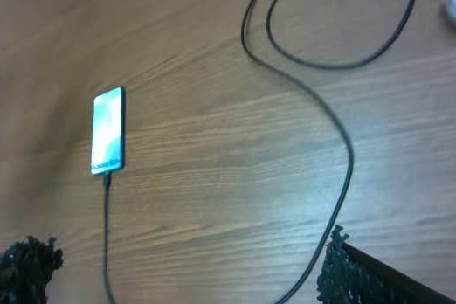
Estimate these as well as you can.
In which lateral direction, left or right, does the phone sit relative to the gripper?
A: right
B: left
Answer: B
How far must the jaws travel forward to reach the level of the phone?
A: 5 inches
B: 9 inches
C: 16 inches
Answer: C
